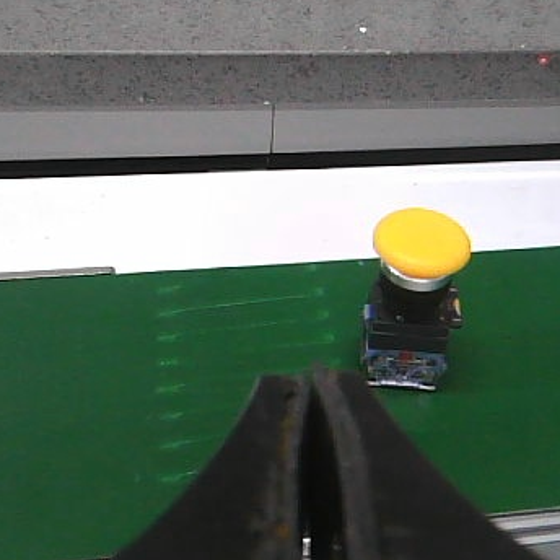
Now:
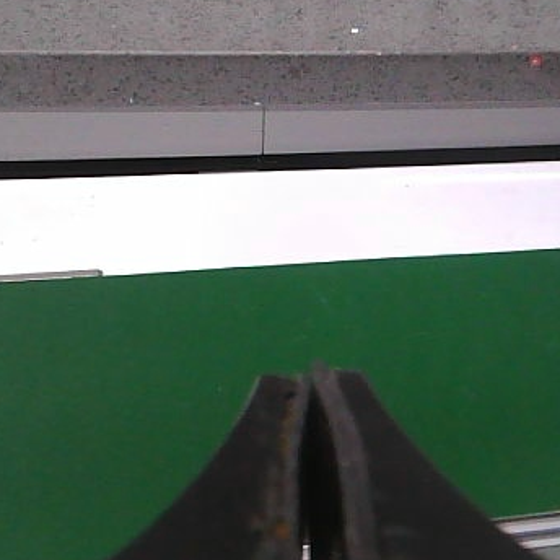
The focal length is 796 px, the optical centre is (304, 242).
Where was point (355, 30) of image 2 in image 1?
[364, 29]
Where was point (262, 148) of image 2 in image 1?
[271, 147]
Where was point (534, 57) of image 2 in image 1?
[543, 56]
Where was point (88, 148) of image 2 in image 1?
[99, 148]
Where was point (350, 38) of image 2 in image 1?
[359, 37]
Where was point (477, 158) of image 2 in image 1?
[485, 157]
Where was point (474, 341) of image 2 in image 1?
[482, 338]
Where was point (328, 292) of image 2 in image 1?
[336, 289]
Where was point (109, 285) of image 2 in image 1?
[119, 283]
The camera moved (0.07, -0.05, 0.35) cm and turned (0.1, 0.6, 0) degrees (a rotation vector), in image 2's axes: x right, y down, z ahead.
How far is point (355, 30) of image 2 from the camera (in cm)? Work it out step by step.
Match in image 1: (364, 29)
Lens distortion: small
With the camera's turn undone = (364, 29) rotated by (-0.1, -0.6, 0) degrees = (356, 31)
Parallax in x = 356 - 355 = 1 px, too small to triangulate
Depth by eye: about 56.2 cm
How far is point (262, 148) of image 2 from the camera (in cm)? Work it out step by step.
Match in image 1: (271, 147)
Lens distortion: small
With the camera's turn undone = (271, 147) rotated by (-0.1, -0.6, 0) degrees = (263, 148)
Parallax in x = 263 - 262 = 1 px, too small to triangulate
Depth by eye: about 58.9 cm
